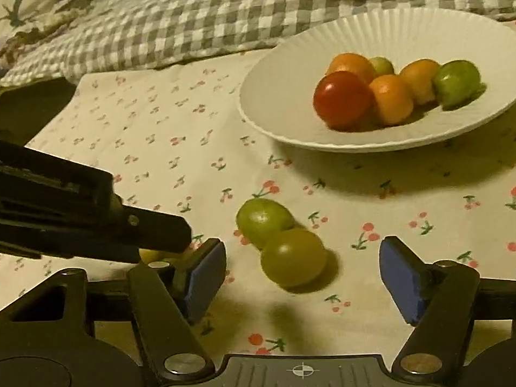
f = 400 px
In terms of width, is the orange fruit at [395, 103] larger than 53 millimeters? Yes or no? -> No.
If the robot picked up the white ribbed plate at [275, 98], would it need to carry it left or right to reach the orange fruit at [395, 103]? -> Right.
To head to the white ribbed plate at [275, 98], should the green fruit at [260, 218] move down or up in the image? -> Up.
